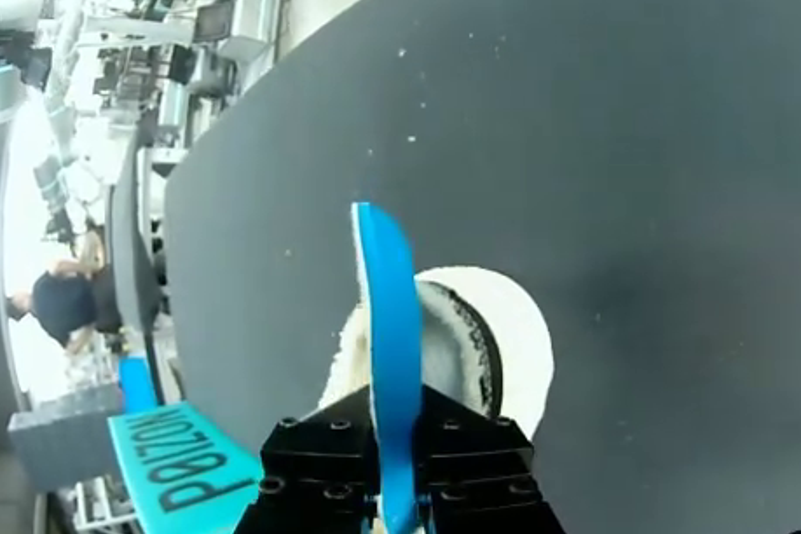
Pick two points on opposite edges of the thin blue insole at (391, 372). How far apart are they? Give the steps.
True span ≈ 1.3 cm
Edge pixels: (371, 375), (421, 370)
Apparent span = √((421 − 371)² + (375 − 370)²) = 50 px
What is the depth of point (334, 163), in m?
0.223
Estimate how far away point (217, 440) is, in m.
0.389
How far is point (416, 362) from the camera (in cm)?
8.8
